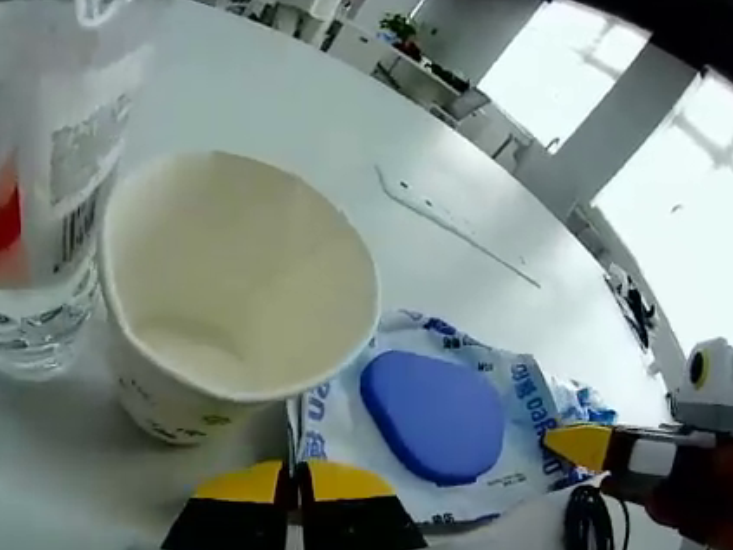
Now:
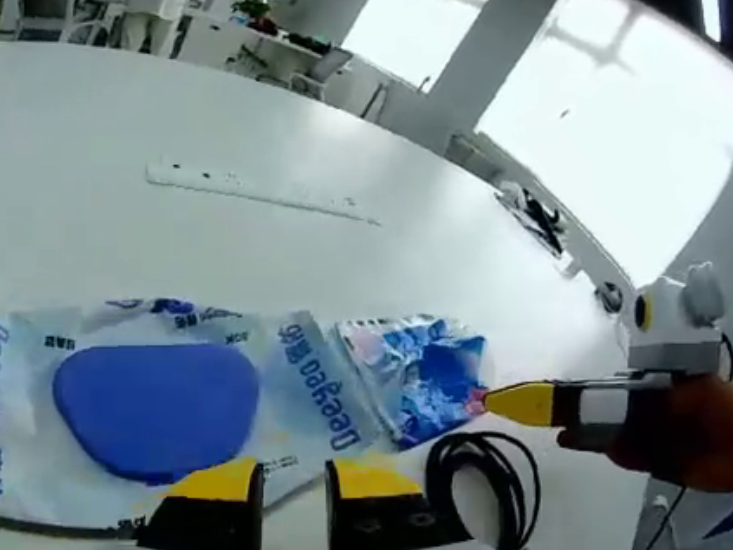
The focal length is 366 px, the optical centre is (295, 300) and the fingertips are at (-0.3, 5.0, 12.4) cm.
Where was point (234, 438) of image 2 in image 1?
[490, 455]
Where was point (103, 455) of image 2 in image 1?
[412, 455]
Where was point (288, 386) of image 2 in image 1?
[520, 416]
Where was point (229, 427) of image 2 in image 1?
[486, 445]
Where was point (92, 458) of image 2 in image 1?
[394, 454]
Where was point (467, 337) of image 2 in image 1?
[603, 408]
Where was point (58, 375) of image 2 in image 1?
[368, 370]
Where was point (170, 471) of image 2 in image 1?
[454, 475]
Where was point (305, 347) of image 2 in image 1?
[530, 386]
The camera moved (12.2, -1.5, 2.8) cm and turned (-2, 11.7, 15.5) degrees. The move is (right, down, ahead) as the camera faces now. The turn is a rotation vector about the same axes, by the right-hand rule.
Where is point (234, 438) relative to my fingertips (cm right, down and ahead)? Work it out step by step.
In image 1: (490, 455)
Lens distortion: too large to triangulate
Depth ~ 17.1 cm
Right of the camera ~ -3.0 cm
Down from the camera ~ 6.8 cm
Offset = (right, down, depth) - fingertips = (-3.0, 6.8, 17.1) - (-0.3, 5.0, 12.4) = (-2.7, 1.8, 4.7) cm
If I closed now, would that point be between the fingertips? no
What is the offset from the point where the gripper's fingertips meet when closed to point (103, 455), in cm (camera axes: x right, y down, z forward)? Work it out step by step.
In image 1: (412, 455)
Lens distortion: too large to triangulate
Depth ~ 13.4 cm
Right of the camera ~ -8.4 cm
Down from the camera ~ 6.8 cm
Offset = (right, down, depth) - fingertips = (-8.4, 6.8, 13.4) - (-0.3, 5.0, 12.4) = (-8.1, 1.8, 1.0) cm
If I closed now, would that point be between the fingertips? no
